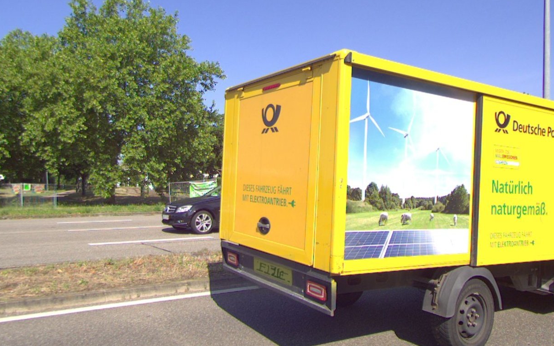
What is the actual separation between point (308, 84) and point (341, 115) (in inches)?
13.0

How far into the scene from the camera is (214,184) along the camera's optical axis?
2.54 m

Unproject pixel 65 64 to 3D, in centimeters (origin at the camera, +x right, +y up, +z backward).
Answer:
(-1271, 629, -2642)

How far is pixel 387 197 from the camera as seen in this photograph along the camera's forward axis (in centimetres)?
341

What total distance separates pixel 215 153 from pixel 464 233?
236cm

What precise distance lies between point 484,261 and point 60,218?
15.6 metres

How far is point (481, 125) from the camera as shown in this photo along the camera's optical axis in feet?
13.0

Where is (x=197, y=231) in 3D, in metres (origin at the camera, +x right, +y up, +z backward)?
(-0.46, -0.32, -2.58)

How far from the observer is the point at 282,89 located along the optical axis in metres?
2.84

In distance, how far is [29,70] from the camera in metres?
30.1

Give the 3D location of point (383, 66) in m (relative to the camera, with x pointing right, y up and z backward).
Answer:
(0.76, 0.73, -3.24)

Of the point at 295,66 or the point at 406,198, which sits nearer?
the point at 295,66

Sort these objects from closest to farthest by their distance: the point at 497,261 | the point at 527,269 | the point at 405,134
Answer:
the point at 405,134 < the point at 497,261 < the point at 527,269

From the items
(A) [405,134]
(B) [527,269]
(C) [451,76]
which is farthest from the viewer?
(B) [527,269]

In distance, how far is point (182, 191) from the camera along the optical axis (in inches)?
109

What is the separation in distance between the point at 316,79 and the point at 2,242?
8.95 meters

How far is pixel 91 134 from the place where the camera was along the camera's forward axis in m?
31.1

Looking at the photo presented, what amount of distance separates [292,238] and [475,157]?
191 centimetres

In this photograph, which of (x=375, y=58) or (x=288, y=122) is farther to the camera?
(x=375, y=58)

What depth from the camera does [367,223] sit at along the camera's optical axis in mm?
3285

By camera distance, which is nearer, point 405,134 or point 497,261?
point 405,134

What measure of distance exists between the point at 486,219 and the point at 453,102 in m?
1.05

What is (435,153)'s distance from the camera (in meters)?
3.61
